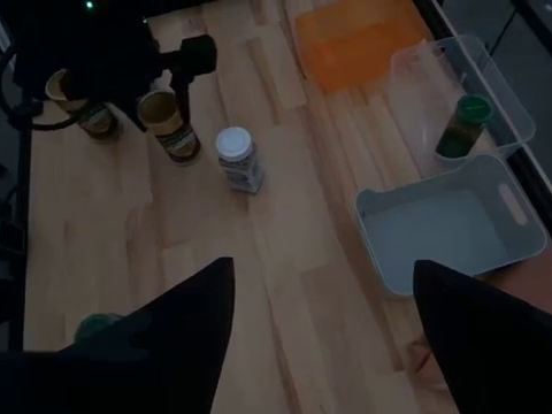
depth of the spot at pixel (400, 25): 66 centimeters
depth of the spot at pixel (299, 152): 59 centimeters
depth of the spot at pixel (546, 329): 6 centimeters
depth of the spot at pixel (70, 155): 63 centimeters
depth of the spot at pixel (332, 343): 47 centimeters
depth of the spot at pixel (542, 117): 147 centimeters
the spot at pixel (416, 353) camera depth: 44 centimeters
